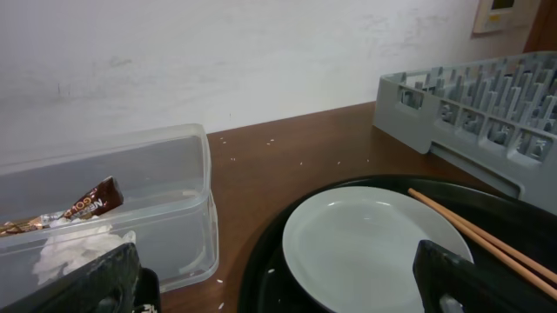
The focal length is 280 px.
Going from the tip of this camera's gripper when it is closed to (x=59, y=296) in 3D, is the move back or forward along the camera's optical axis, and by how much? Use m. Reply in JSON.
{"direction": "back", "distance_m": 0.033}

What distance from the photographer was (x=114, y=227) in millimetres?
232

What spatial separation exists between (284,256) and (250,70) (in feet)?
1.40

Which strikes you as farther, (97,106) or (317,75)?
(317,75)

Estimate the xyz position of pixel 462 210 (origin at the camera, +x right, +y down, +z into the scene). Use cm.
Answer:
(23.5, 6.9, 35.8)

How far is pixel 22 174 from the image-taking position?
0.36m

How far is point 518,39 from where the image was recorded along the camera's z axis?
0.84 metres

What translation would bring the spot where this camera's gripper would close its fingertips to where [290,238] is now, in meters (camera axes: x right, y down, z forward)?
(0.013, 0.056, 0.213)

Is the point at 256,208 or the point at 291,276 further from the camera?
the point at 256,208

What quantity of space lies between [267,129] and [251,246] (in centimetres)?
34.1

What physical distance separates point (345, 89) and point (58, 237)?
63.3 cm

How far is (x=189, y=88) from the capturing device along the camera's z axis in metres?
0.57

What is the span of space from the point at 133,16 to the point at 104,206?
33.1 cm

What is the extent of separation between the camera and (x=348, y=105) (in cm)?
72.7

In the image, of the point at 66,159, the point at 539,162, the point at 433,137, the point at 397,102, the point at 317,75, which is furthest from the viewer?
the point at 317,75

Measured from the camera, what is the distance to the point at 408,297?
25.9 centimetres

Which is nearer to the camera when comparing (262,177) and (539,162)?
(539,162)

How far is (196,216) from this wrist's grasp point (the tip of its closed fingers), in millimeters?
173

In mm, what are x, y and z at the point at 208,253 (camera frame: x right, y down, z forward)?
(-73, 100, 291)

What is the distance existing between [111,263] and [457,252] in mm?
316

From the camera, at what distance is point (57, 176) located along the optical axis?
377 mm

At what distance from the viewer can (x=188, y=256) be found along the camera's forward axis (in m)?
0.28

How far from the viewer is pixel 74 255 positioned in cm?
23.7

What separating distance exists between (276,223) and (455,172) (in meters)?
0.30

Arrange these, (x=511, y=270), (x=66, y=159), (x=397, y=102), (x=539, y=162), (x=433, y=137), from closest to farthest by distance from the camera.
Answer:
(x=511, y=270) → (x=539, y=162) → (x=66, y=159) → (x=433, y=137) → (x=397, y=102)

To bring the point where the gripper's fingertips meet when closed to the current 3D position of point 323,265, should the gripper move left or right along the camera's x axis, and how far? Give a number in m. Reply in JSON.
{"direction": "right", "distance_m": 0.047}

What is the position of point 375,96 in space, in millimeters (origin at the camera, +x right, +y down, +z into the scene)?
(255, -158, 744)
